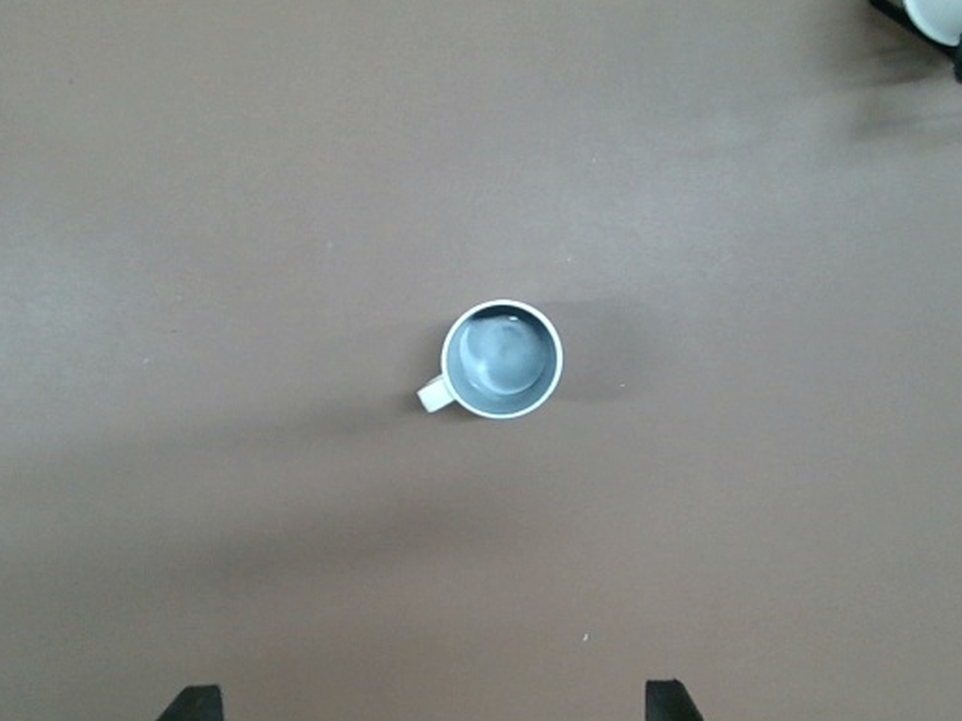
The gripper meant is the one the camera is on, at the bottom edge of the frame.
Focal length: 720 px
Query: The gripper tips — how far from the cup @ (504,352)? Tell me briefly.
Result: I estimate 0.438 metres.
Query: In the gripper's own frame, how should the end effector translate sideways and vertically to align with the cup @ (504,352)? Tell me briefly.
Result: The gripper should go 0.030 metres right and 0.077 metres up.
